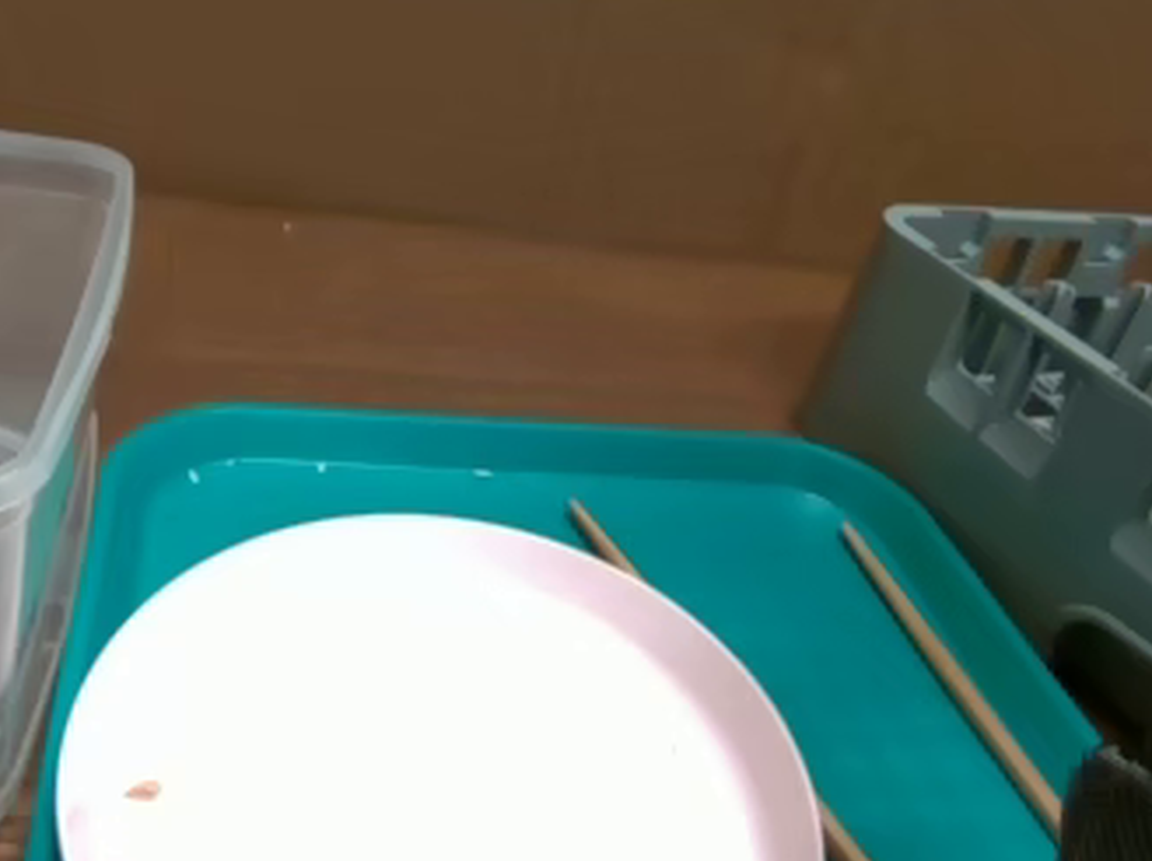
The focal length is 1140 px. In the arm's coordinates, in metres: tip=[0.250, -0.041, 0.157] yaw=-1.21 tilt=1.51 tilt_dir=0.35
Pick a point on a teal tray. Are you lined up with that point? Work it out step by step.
Teal tray: at (719, 505)
Spot straight below the gripper: below the image
Gap right in the image ≈ 0.110 m
Gap up in the image ≈ 0.293 m
Image right, in the arm's axes = (cos(yaw), sin(yaw)) = (cos(-1.21), sin(-1.21)) = (0.353, -0.936)
Image up, in the arm's axes = (-sin(yaw), cos(yaw)) = (0.936, 0.353)
Move = gap right × image right + gap up × image up = 0.110 × (0.353, -0.936) + 0.293 × (0.936, 0.353) = (0.313, 0.000) m
New position = tip + move = (0.250, -0.041) + (0.313, 0.000) = (0.563, -0.041) m
Distance to move = √(0.313² + 0.000²) = 0.313 m
Lined up (within 0.02 m)? 0.313 ≥ 0.02, so no
